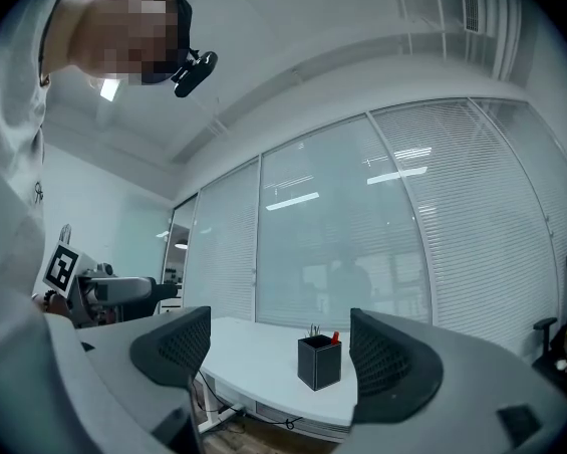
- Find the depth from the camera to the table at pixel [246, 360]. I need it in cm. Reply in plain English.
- 40.7 cm or so.
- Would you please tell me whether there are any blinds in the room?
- Yes, there are.
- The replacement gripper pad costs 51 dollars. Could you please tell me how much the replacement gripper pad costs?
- 51 dollars.
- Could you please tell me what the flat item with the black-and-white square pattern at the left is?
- It is a square visual marker, like those used for tracking.
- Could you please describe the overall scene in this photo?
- The photo shows an office-like room with large glass panels and blinds, seen past the two jaws of a gripper. A white table stands in the middle with a dark pen holder on it. A person in a pale top leans in at the left, near another piece of robotic equipment.
